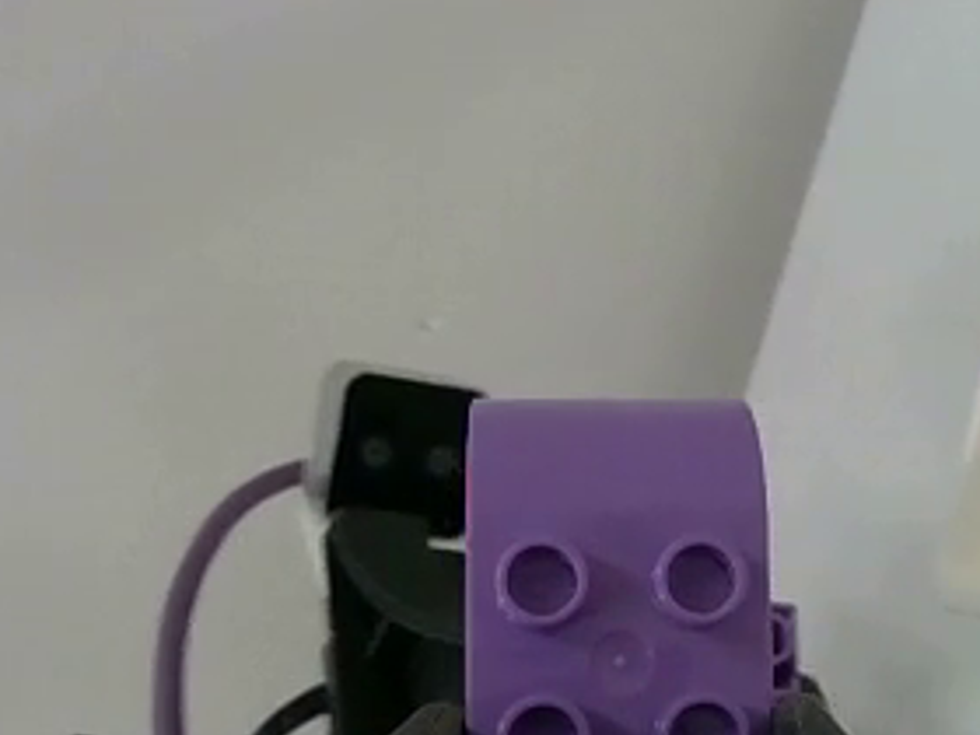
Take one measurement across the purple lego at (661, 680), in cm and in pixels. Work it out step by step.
Physical size ~ 3.1 cm
Edges: (467, 680), (771, 680)
Apparent size = 771 - 467 = 304 px
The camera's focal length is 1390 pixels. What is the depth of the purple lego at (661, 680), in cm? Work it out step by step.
Distance = focal length * physical size / apparent size = 1390 * 3.1 / 304 = 14.2 cm
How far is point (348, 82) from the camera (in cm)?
72.3
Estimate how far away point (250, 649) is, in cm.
75.7
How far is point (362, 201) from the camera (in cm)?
73.4
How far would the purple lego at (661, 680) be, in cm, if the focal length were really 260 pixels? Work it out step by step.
Distance = focal length * physical size / apparent size = 260 * 3.1 / 304 = 2.7 cm
